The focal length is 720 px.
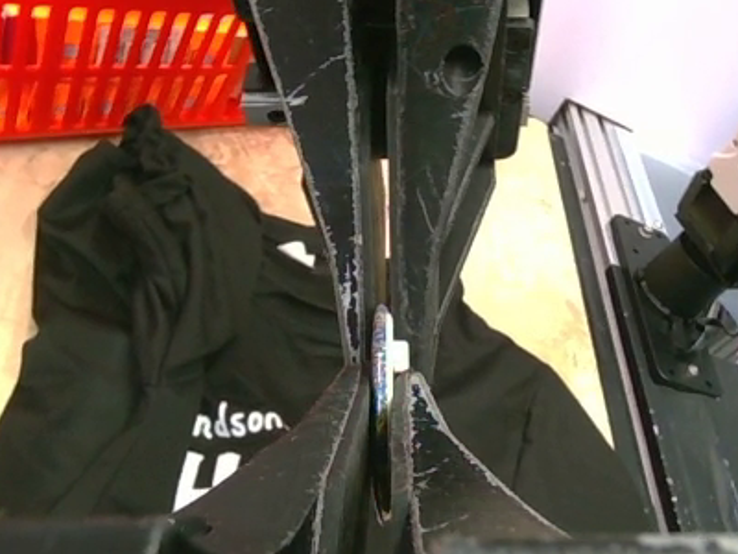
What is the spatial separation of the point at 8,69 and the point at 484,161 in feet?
1.019

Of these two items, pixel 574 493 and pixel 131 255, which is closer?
pixel 131 255

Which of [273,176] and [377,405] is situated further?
[273,176]

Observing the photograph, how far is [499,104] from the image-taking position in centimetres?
18.1

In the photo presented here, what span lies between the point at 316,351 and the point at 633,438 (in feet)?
0.834

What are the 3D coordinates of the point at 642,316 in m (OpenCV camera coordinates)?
(0.235, 0.034, 0.601)

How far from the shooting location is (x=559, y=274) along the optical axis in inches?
24.11

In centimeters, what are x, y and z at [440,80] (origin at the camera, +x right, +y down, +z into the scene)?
(1.4, -3.9, 14.1)

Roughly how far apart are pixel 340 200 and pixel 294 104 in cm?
2.1

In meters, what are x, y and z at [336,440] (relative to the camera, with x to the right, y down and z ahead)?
(-0.005, 0.024, 0.107)

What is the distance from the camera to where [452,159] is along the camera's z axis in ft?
0.478

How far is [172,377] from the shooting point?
0.372 m

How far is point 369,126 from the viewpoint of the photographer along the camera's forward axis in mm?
154

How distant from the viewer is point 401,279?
0.153 meters

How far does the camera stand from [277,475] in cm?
9.4

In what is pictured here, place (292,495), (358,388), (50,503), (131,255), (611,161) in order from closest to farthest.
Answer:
(292,495) < (358,388) < (50,503) < (131,255) < (611,161)

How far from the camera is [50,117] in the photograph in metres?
0.443

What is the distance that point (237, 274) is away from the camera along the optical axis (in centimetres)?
43.2

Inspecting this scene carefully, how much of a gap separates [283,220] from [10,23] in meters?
0.198

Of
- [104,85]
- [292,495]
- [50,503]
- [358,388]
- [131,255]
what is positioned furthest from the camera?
[104,85]

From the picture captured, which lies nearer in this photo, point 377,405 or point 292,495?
point 292,495

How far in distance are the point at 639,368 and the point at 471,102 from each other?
48.0 cm

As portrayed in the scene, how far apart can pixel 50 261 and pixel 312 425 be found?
13.15 inches
